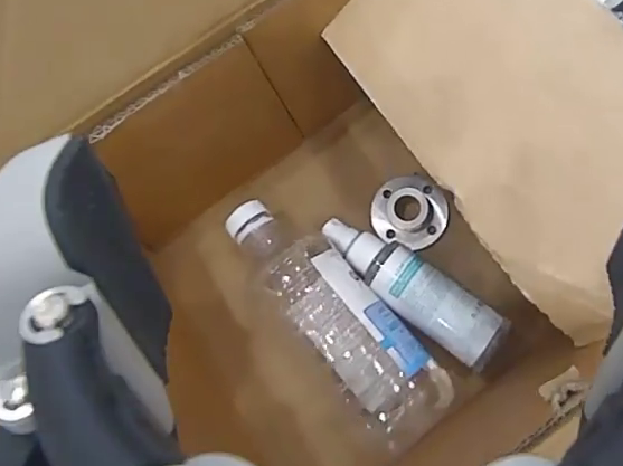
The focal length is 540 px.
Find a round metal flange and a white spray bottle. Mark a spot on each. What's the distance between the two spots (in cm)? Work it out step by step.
Round metal flange: at (411, 211), depth ≈ 36.7 cm
White spray bottle: at (421, 307), depth ≈ 32.8 cm
Gap across the image ≈ 5.5 cm
Depth gap = 36.7 - 32.8 = 3.9 cm
Total distance = √(gap across the image² + depth gap²) = √(5.5² + 3.9²) = 6.7 cm
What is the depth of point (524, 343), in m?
0.340
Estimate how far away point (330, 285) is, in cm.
35.1
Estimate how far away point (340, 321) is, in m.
0.348
